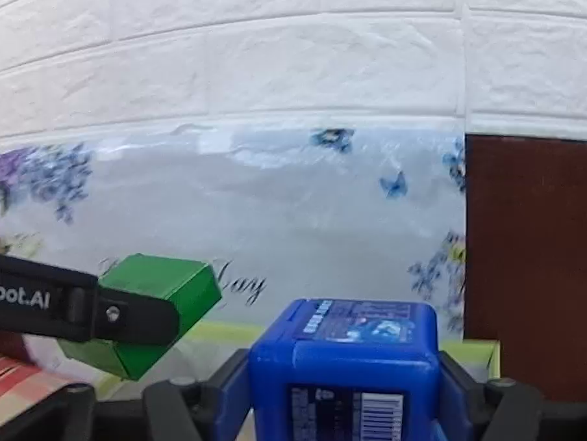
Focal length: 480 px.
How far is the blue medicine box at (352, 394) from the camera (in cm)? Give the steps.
True size ~ 4.7 cm
Endpoints: (251, 391), (437, 398)
Size in pixels = sqrt((437 - 251)**2 + (398 - 391)**2) = 186 px
Distance from the camera = focal length * true size / size in pixels = 480 * 4.7 / 186 = 12.1 cm
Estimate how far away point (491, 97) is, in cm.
32.1
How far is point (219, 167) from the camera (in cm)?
35.8
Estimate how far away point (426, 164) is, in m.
0.323
